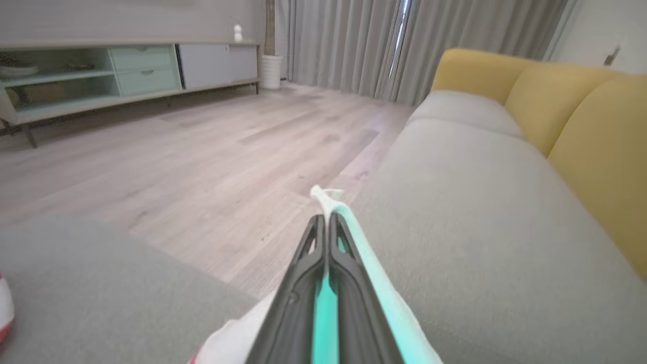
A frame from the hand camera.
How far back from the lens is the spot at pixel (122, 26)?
Around 168 centimetres

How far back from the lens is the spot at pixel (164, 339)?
Around 23 centimetres

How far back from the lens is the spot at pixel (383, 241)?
Around 41 centimetres

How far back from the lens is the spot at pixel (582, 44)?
Around 165 centimetres

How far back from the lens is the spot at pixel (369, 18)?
Around 286 centimetres

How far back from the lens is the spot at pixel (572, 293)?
Around 34 centimetres

